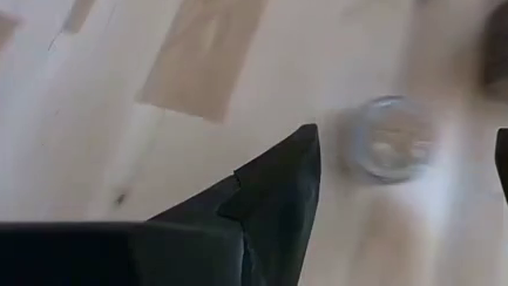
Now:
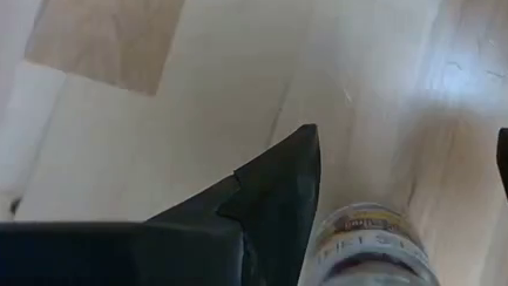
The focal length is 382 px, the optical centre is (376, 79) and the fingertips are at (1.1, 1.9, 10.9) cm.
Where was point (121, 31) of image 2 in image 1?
[202, 82]
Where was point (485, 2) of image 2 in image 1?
[423, 60]
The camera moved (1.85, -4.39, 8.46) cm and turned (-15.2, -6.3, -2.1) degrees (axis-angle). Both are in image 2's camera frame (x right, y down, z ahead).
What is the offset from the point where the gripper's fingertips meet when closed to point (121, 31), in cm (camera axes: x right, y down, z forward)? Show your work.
Same point in image 1: (202, 82)
Lens distortion: small
With the camera's turn undone = (202, 82) rotated by (15.2, 6.3, 2.1) degrees = (247, -25)
Shift in x = 247 - 121 = 126 px
Pixels from centre = 247 - 376 = -129 px
Depth = (focal length · move right - pixels from centre · move ahead) / shift = (382 · 1.85 - (-129) · 8.46) / 126 = (706.7 - (-1091.34)) / 126 = 1798.04 / 126 = 14.3 cm
Right of the camera ≈ -9.7 cm
Down from the camera ≈ -1.8 cm
From the fingertips = (right, down, depth) - fingertips = (-9.7, -1.8, 14.3) - (1.1, 1.9, 10.9) = (-10.8, -3.7, 3.4) cm
Would closing now pinch that exact spot? no
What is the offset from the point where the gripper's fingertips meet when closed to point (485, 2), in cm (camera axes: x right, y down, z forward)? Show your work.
Same point in image 1: (423, 60)
Lens distortion: small
With the camera's turn undone = (423, 60) rotated by (15.2, 6.3, 2.1) degrees = (473, -44)
Shift in y = -44 - 2 = -46 px
Pixels from centre = -44 - 79 = -123 px
Depth = (focal length · move down - pixels from centre · move ahead) / shift = (382 · (-4.39) - (-123) · 8.46) / (-46) = (-1676.98 - (-1040.58)) / (-46) = -636.4 / (-46) = 13.8 cm
Right of the camera = (x - centre x) · depth / focal length = (485 - 376) · 13.8 / 382 = 3.9 cm
Down from the camera = (y - centre y) · depth / focal length = (2 - 79) · 13.8 / 382 = -2.8 cm
From the fingertips = (right, down, depth) - fingertips = (3.9, -2.8, 13.8) - (1.1, 1.9, 10.9) = (2.8, -4.7, 2.9) cm
Would closing now pinch that exact spot? no
